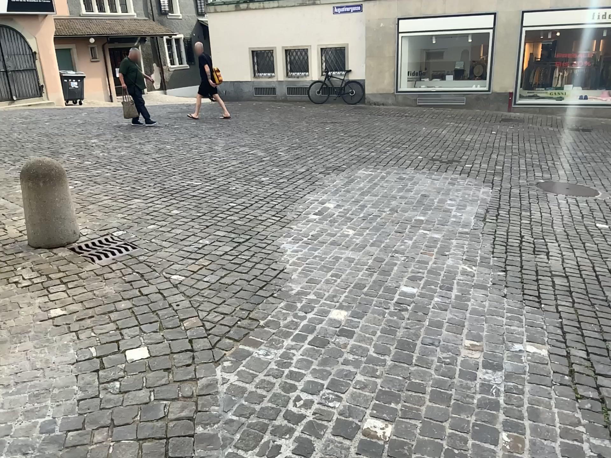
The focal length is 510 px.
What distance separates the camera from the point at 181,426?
82.8 inches

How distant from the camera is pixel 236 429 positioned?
210cm

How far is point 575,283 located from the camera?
3.73 m

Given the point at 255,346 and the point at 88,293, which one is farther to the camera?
the point at 88,293

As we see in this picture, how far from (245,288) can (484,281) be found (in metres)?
1.73

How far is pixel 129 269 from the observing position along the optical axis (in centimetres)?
365

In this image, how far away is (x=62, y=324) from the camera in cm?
289

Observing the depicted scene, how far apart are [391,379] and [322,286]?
1.07 m

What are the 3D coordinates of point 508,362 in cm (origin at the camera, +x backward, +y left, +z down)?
(-265, -108, 69)

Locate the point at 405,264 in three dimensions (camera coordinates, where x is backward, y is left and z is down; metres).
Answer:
(-3.92, -0.81, 0.27)

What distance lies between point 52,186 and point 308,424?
9.60 feet

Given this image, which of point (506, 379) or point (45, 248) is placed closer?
point (506, 379)

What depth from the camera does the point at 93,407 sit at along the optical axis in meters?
2.20

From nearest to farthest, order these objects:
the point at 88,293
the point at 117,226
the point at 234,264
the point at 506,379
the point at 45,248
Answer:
the point at 506,379 < the point at 88,293 < the point at 234,264 < the point at 45,248 < the point at 117,226

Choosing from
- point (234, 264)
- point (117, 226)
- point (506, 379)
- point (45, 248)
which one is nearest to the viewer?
point (506, 379)

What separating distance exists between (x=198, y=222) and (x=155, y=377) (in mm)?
2427

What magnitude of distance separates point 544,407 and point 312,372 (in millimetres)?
1063

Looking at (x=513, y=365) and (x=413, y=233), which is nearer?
(x=513, y=365)

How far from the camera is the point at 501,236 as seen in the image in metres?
4.72

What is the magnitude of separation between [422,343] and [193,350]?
1.24 meters

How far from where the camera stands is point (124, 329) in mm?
2844

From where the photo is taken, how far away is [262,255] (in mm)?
3963

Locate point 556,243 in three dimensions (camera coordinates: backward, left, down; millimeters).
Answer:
(-4625, -2322, 128)
